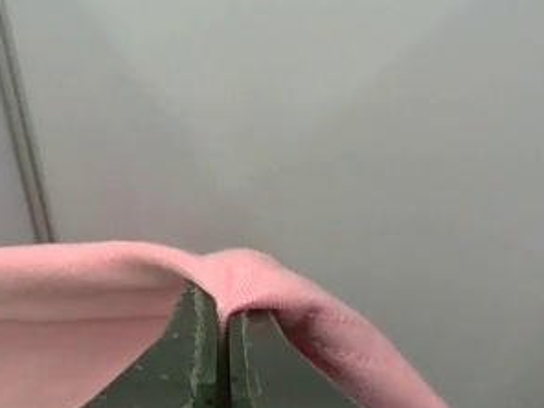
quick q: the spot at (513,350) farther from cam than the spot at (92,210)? no
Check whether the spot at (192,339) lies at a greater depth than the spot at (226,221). no
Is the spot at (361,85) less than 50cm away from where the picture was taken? no
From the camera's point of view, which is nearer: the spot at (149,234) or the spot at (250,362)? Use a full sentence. From the camera's viewpoint, the closer of the spot at (149,234) and the spot at (250,362) is the spot at (250,362).
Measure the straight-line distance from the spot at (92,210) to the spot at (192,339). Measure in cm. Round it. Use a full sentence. The distance separating the spot at (92,210) and the spot at (192,339) is roughly 113cm.
